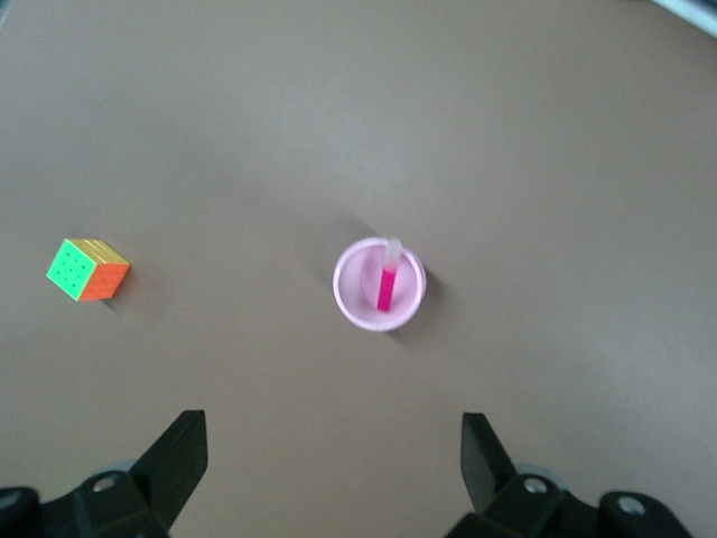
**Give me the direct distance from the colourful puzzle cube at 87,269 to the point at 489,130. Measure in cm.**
roughly 52.6 cm

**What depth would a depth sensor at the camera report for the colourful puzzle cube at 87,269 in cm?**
roughly 55.5 cm

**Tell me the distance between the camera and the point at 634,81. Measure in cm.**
roughly 46.1 cm

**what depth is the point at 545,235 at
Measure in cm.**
roughly 48.6 cm

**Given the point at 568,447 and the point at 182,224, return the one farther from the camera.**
the point at 182,224

